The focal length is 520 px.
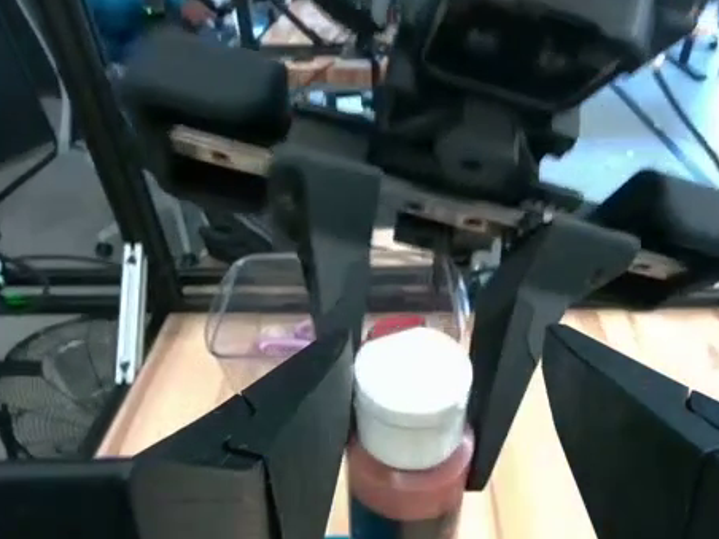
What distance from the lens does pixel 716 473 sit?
5.4 cm

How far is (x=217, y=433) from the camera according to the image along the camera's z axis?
0.065 metres

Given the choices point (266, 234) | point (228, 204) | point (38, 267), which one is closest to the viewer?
point (228, 204)

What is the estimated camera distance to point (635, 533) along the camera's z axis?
71mm

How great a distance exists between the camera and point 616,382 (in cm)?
7.5

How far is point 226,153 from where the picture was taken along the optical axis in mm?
153

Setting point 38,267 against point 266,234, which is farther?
point 38,267

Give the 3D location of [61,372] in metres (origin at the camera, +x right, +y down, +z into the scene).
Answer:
(-0.595, 0.208, 1.098)

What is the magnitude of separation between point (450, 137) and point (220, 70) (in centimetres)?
6.2

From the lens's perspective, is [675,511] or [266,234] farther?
[266,234]

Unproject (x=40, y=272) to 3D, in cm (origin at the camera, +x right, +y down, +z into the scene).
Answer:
(-41.6, 0.4, 72.0)

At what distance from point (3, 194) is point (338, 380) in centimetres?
316.1

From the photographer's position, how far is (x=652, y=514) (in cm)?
6.6

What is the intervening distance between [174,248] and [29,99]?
291.8 centimetres

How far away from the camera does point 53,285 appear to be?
0.717 m

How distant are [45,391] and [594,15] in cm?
127.2

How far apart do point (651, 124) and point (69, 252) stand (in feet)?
10.693

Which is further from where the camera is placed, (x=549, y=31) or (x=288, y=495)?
(x=549, y=31)

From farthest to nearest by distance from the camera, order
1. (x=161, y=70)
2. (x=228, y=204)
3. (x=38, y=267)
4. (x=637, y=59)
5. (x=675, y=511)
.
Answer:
(x=38, y=267) > (x=228, y=204) > (x=161, y=70) > (x=637, y=59) > (x=675, y=511)

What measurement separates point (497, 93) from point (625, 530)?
11.1 cm

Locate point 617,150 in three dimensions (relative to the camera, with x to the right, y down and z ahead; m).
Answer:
(1.489, -0.688, 2.841)

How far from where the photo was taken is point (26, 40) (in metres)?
2.911

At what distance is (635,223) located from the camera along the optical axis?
6.03 inches
